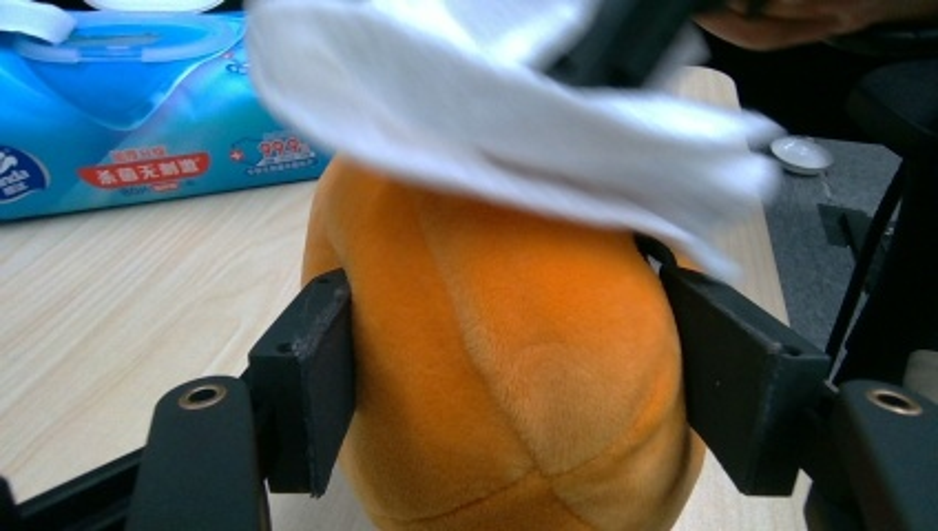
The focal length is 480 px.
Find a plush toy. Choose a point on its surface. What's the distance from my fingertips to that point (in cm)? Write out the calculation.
Where the fingertips would meet: at (509, 297), depth: about 11.4 cm
Plush toy: at (518, 432), depth: about 7.1 cm
Ahead = object depth - fingertip depth = 7.1 - 11.4 = -4.3 cm
Right of the fingertips: about -0.2 cm
Down from the fingertips: about 1.7 cm
Straight-line distance = sqrt(ahead^2 + right^2 + down^2) = sqrt((-4.3)^2 + (-0.2)^2 + 1.7^2) = 4.6 cm
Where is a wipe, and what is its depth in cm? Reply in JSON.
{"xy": [408, 82], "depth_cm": 6.0}
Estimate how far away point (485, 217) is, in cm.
7.7
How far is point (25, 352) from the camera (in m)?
0.197
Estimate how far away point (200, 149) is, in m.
0.247
